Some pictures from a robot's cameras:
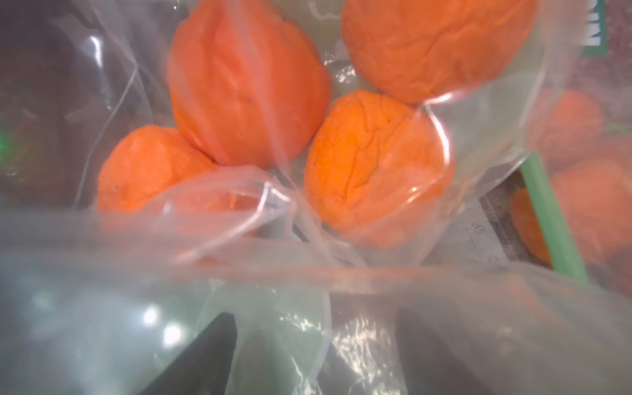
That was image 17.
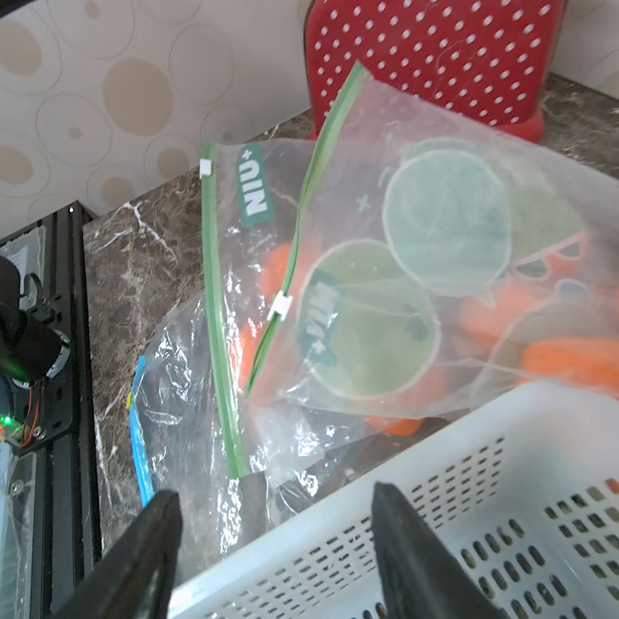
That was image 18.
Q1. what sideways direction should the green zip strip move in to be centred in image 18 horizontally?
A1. Right

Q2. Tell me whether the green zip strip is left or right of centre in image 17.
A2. Right

